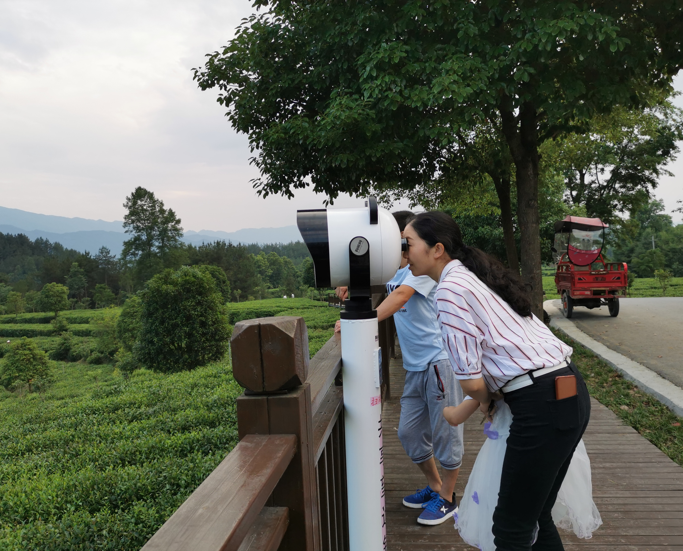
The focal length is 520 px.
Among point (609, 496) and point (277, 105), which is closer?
point (609, 496)

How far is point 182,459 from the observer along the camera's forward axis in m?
4.13

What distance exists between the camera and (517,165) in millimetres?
9125

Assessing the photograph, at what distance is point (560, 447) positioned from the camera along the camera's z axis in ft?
5.82

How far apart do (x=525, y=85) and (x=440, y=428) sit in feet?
21.1

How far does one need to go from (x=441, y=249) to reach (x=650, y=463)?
113 inches

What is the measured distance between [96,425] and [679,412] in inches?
240

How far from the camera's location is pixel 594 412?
5152 millimetres

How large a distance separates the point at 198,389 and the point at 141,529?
4.28 m

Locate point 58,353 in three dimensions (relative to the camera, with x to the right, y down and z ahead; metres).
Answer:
(-25.25, 6.93, 46.34)

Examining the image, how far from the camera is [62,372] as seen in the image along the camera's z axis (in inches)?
1441

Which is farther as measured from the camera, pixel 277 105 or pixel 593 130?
pixel 593 130

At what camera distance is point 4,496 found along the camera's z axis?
4.05 metres

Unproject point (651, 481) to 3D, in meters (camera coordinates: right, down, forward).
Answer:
(2.05, 1.36, 3.42)

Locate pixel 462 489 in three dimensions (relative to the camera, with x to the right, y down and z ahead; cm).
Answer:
(79, 140, 338)

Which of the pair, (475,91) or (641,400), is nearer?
(641,400)

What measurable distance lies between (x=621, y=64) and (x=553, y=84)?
36.0 inches

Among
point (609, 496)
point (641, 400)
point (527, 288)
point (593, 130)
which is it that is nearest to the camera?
point (527, 288)

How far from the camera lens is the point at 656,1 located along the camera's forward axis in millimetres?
7004

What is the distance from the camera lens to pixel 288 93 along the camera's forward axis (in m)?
8.91

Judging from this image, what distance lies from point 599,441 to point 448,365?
7.52ft

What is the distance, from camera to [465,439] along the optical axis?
14.3ft

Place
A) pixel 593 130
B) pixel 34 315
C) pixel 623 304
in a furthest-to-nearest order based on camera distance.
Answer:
pixel 34 315, pixel 623 304, pixel 593 130
